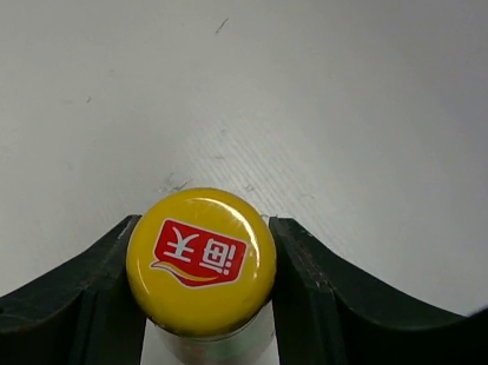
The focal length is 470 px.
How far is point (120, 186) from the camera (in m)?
0.31
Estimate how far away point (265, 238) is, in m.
0.11
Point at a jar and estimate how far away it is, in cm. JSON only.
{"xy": [202, 251], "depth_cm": 10.1}
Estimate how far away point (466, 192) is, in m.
0.30
